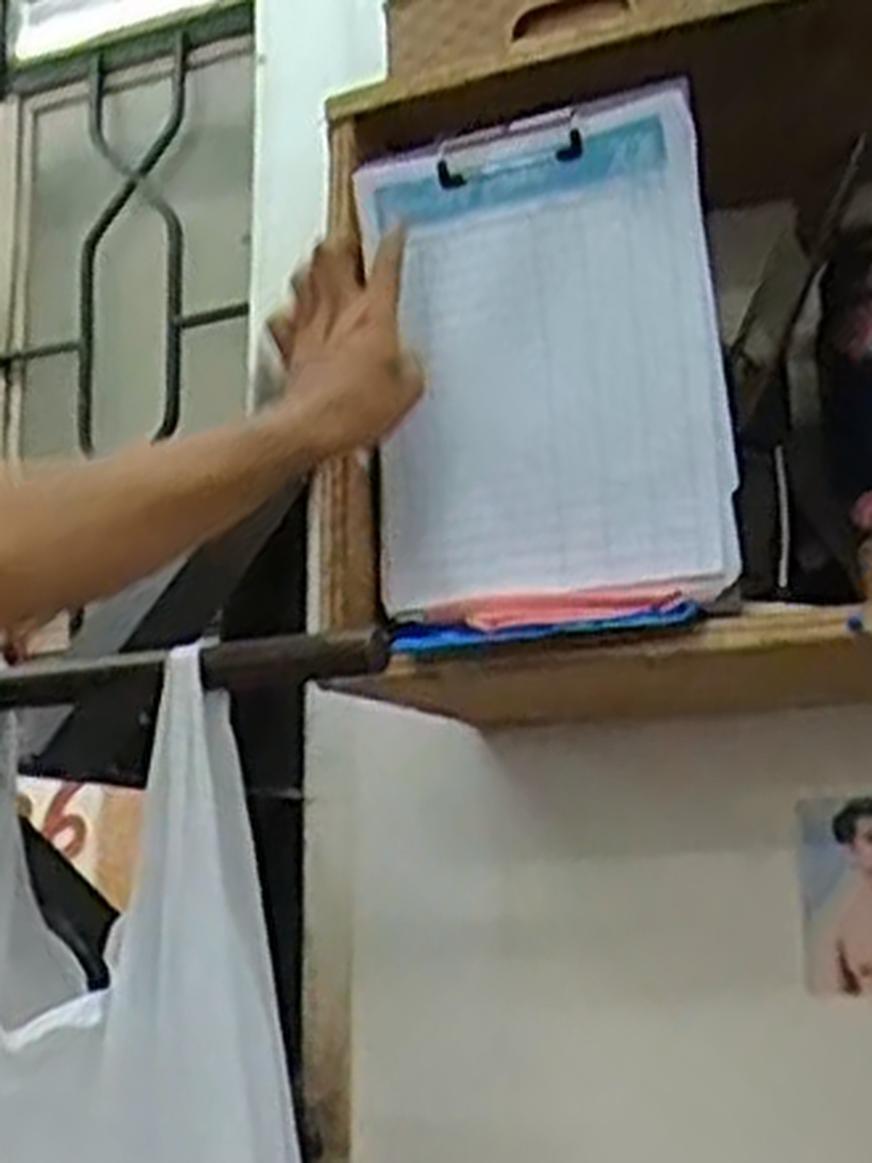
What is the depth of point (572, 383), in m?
0.933
